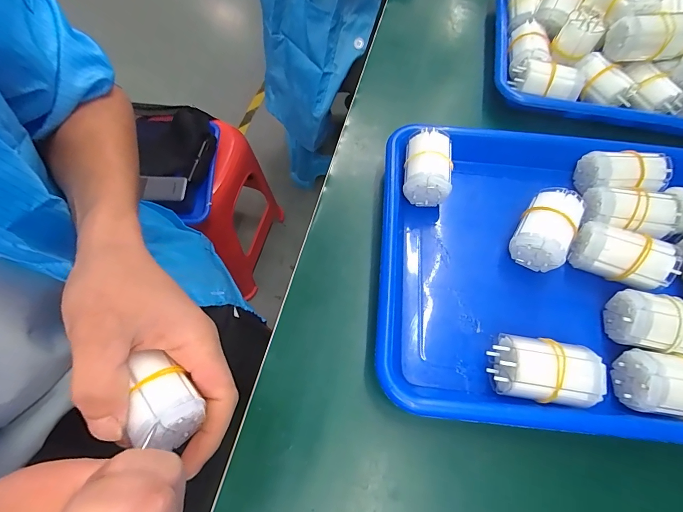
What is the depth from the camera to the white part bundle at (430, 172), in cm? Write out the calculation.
Opposite edges: (430, 128), (426, 206)
Actual size parallel to the image plane ≈ 6.9 cm
Size in pixels = √((430 - 426)² + (206 - 128)²) = 78 px
Focal length ≈ 350 px
Depth = focal length · actual size / size in pixels = 350 · 6.9 / 78 = 31.0 cm
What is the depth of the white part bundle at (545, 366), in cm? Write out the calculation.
Opposite edges: (485, 369), (607, 383)
Actual size parallel to the image plane ≈ 8.0 cm
Size in pixels = √((607 - 485)² + (383 - 369)²) = 123 px
Depth = focal length · actual size / size in pixels = 350 · 8.0 / 123 = 22.8 cm
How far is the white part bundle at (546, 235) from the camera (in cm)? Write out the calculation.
Opposite edges: (564, 188), (532, 271)
Actual size parallel to the image plane ≈ 7.1 cm
Size in pixels = √((564 - 532)² + (271 - 188)²) = 89 px
Depth = focal length · actual size / size in pixels = 350 · 7.1 / 89 = 27.9 cm
